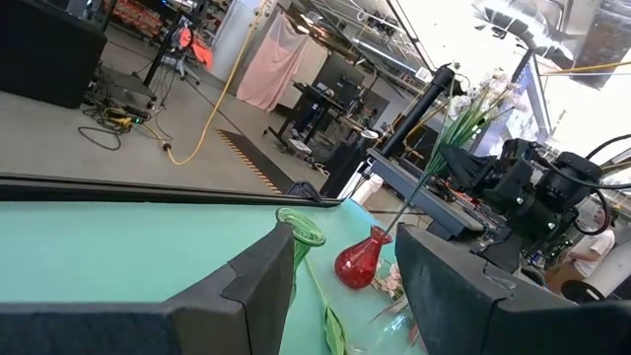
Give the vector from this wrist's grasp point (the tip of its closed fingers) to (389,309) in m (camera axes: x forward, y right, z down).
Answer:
(0.263, 0.074, 0.132)

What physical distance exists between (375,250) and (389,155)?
2.543ft

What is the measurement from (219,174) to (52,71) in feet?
4.10

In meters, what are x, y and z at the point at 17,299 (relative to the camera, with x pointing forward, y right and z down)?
(0.229, -0.218, 0.086)

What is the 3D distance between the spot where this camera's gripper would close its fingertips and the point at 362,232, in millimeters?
684

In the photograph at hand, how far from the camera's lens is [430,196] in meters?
1.04

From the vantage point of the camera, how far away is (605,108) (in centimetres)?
331.9

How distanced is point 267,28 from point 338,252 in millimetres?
5287

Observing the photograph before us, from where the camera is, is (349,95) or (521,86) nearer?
(521,86)

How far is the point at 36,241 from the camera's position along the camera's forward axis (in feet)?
0.91

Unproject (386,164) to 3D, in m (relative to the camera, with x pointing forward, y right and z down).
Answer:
(1.174, 0.252, -0.060)

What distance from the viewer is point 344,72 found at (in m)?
4.27

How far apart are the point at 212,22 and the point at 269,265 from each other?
227.47 inches

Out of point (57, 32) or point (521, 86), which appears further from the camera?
point (57, 32)

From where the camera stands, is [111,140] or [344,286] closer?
[344,286]

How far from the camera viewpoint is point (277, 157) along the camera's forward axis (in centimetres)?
394.8

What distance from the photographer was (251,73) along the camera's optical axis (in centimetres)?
528.1

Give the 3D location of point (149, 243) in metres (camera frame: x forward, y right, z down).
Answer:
(0.350, -0.186, 0.069)

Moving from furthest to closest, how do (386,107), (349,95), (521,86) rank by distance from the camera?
1. (386,107)
2. (349,95)
3. (521,86)

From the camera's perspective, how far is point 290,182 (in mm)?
3384

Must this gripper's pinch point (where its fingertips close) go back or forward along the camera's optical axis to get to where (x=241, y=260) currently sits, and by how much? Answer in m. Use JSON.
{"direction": "back", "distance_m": 0.034}

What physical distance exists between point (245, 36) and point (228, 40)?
27.3 cm

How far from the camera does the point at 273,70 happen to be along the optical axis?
5301 millimetres

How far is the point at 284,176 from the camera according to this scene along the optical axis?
136.81 inches

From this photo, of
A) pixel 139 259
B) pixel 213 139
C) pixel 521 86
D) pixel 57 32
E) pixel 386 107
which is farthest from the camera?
pixel 386 107

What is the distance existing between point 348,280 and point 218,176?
2255mm

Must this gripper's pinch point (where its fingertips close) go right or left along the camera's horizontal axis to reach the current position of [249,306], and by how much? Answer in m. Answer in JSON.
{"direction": "left", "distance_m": 0.023}
